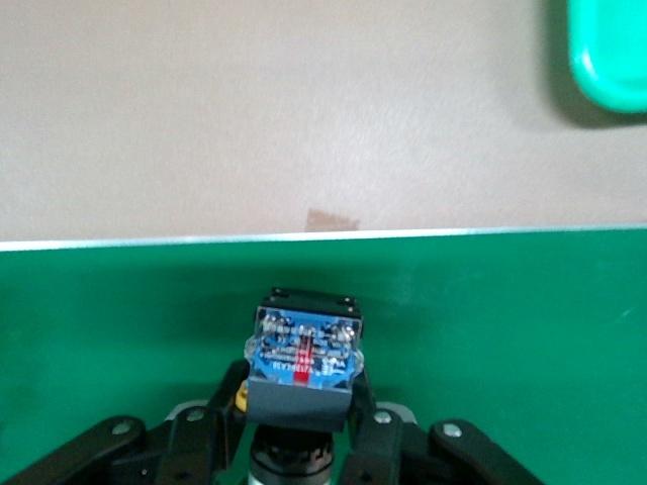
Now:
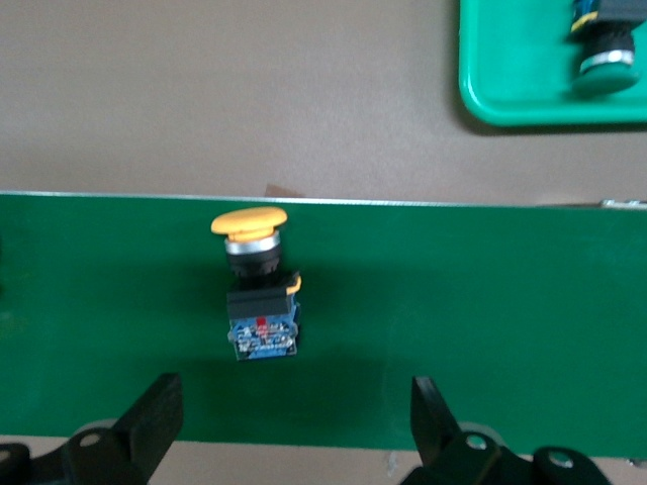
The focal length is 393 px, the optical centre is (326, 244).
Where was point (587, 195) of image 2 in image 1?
out of view
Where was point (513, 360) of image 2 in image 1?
out of view
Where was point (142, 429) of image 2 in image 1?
on the gripper
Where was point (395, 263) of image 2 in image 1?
[524, 320]
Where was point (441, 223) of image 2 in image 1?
[589, 258]
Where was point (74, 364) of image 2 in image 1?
out of view
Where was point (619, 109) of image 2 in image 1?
out of view
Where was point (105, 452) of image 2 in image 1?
on the gripper
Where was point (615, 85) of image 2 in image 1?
out of view
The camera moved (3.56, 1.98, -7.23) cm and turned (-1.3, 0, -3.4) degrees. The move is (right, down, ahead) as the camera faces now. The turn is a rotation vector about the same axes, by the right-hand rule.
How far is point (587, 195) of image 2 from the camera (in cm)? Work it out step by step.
In image 1: out of view, so can't triangulate
Depth ≈ 28.8 cm
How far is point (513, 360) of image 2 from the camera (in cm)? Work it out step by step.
In image 1: out of view, so can't triangulate
Depth ≈ 22.8 cm
